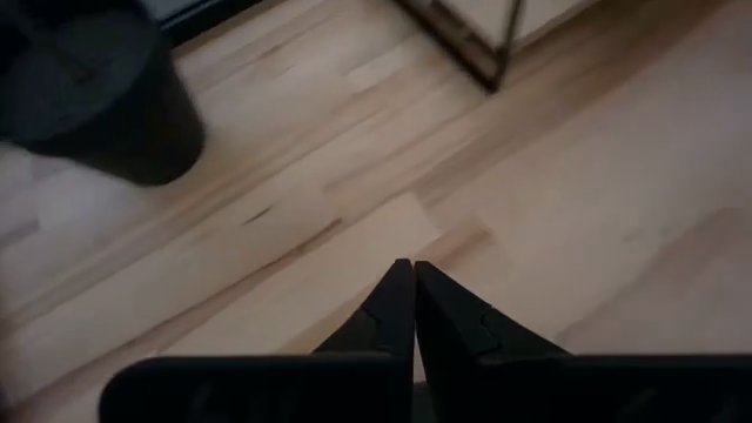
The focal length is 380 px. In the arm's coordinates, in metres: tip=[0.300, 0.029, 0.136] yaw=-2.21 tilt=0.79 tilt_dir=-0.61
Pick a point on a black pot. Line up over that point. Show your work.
Black pot: at (115, 122)
Spot straight below the gripper: (401, 342)
Offset right in the image ~ -0.167 m
Offset up in the image ~ 0.112 m
Image right, in the arm's axes = (cos(yaw), sin(yaw)) = (cos(-2.21), sin(-2.21)) = (-0.597, -0.803)
Image up, in the arm's axes = (-sin(yaw), cos(yaw)) = (0.803, -0.597)
Move = offset right * image right + offset up * image up = -0.167 * (-0.597, -0.803) + 0.112 * (0.803, -0.597) = (0.190, 0.067) m
Target = tip + move = (0.300, 0.029) + (0.190, 0.067) = (0.490, 0.096) m
Distance to move = sqrt(0.190**2 + 0.067**2) = 0.201 m
Lined up before moving (within 0.02 m)? 0.201 >= 0.02, so no
